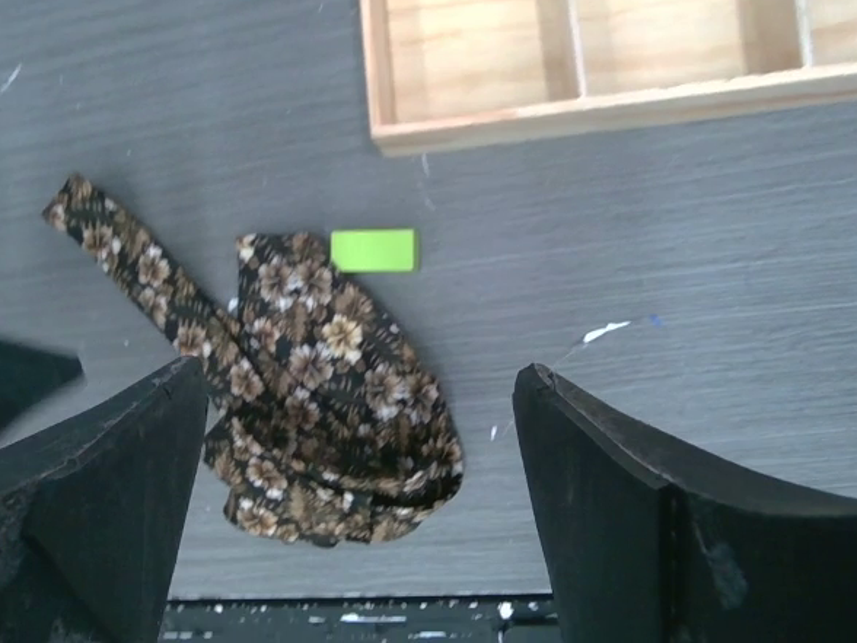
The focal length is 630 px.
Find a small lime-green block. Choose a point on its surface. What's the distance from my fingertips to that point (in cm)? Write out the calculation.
Where the fingertips would meet: pixel (358, 377), depth ≈ 14.9 cm
Small lime-green block: pixel (368, 250), depth ≈ 37.4 cm
Ahead = object depth - fingertip depth = 37.4 - 14.9 = 22.5 cm
Right of the fingertips ≈ 0.1 cm
Down from the fingertips ≈ -4.8 cm
Straight-line distance = √(ahead² + right² + down²) = √(22.5² + 0.1² + (-4.8)²) = 23.0 cm
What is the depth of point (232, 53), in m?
0.422
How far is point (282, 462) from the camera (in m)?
0.335
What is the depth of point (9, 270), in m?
0.449
